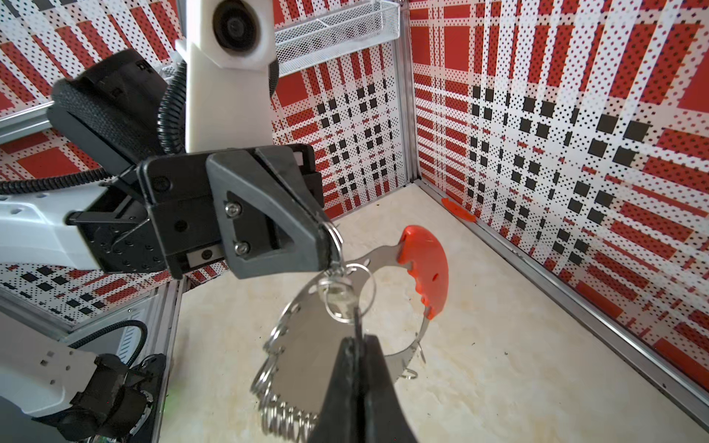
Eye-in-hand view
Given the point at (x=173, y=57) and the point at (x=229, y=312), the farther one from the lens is the point at (x=229, y=312).
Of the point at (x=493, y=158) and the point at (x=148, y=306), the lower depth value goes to the point at (x=493, y=158).
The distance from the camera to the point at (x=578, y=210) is 0.411 m.
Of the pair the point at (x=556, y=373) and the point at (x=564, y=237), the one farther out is the point at (x=564, y=237).
